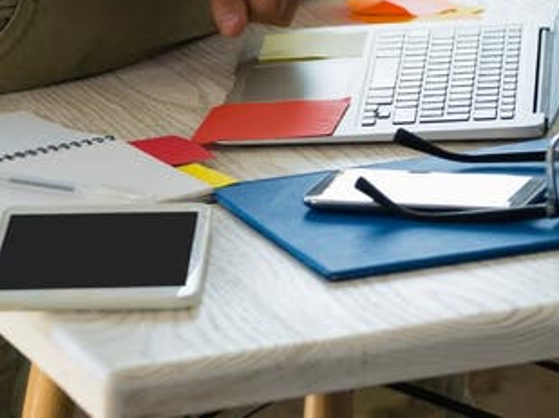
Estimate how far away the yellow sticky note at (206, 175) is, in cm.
305.0
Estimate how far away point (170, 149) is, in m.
3.10
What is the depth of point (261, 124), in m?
3.13
